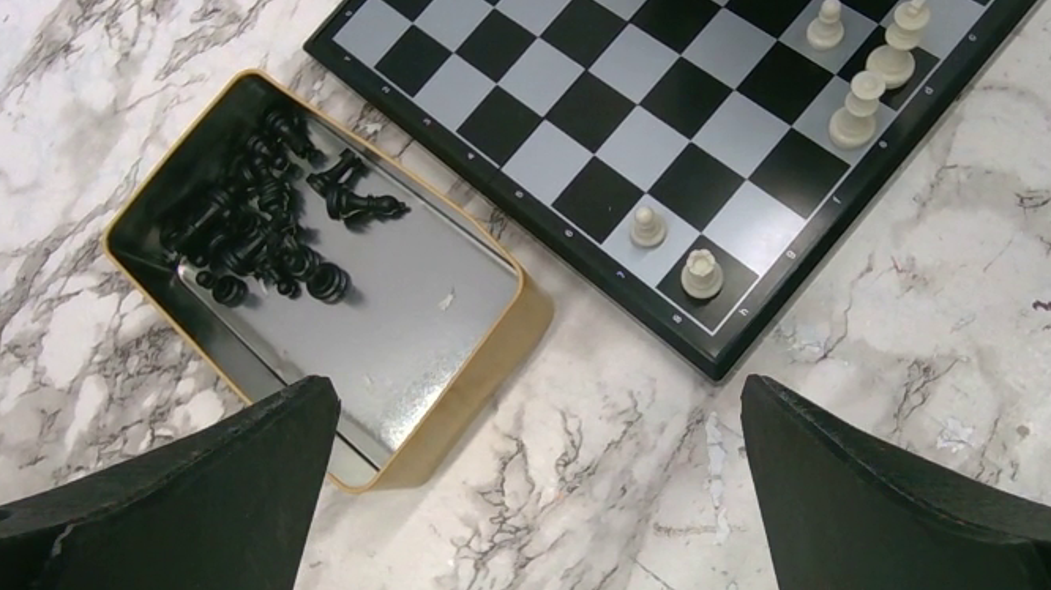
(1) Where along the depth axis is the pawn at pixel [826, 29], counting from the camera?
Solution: about 304 mm
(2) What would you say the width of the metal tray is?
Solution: about 131 mm
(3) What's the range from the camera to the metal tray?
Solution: about 329 mm
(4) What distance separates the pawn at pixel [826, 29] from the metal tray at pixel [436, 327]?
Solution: about 225 mm
